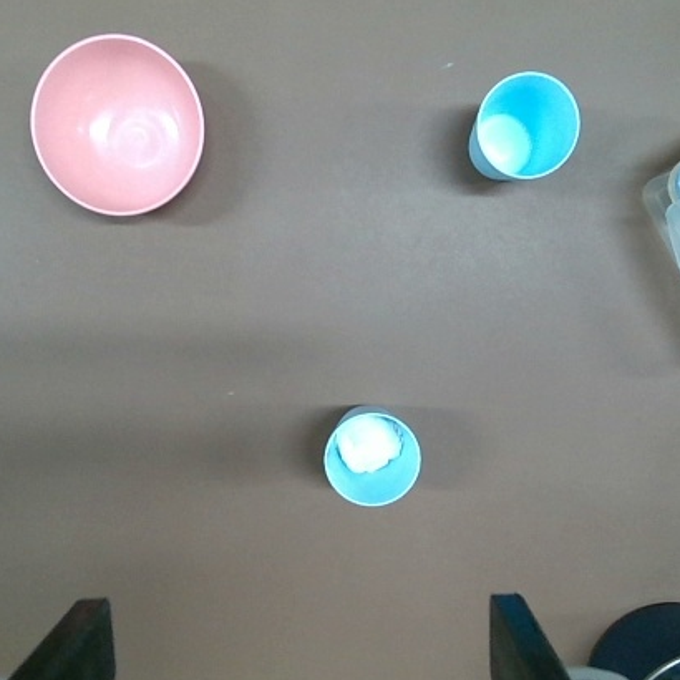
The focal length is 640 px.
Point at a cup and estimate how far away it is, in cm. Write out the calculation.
Position in the image: (528, 123)
Endpoints: (524, 72), (524, 178)
Span in the image = 178 - 72 = 106 px
Real span: about 8.6 cm
Distance = focal length * real span / span in the image = 640 * 8.6 / 106 = 51.9 cm
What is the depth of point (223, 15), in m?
0.53
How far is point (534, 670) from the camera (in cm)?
11.5
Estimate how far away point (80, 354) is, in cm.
57.5
